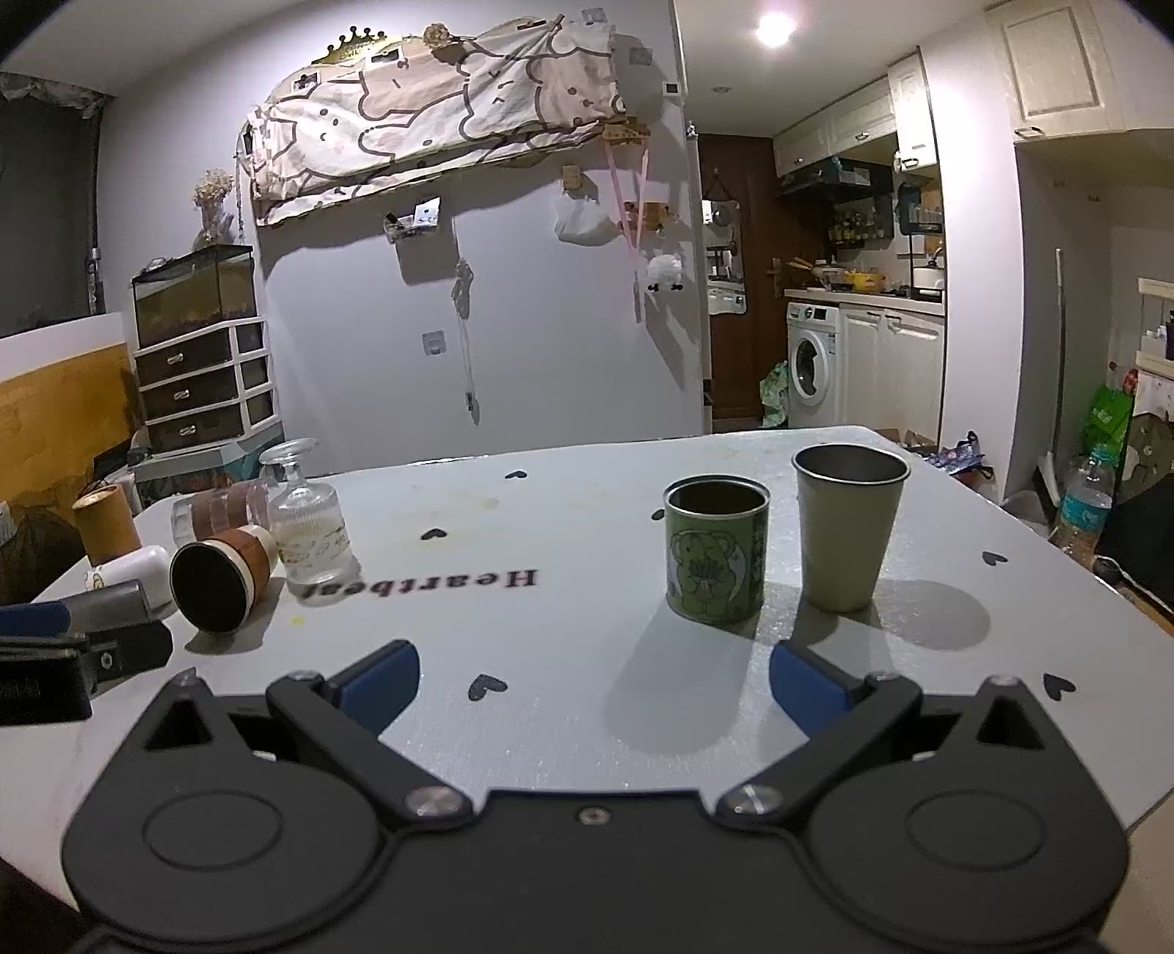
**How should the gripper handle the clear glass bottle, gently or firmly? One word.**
Gently

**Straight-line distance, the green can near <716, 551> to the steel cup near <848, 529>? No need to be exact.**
The steel cup near <848, 529> lies at a distance from the green can near <716, 551> of about 88mm.

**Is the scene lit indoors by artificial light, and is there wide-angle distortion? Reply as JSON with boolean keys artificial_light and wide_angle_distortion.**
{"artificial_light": true, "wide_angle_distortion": true}

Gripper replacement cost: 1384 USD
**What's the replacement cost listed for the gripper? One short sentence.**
The gripper replacement cost is 1384 USD.

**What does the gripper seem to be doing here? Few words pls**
Approaching cups on a table

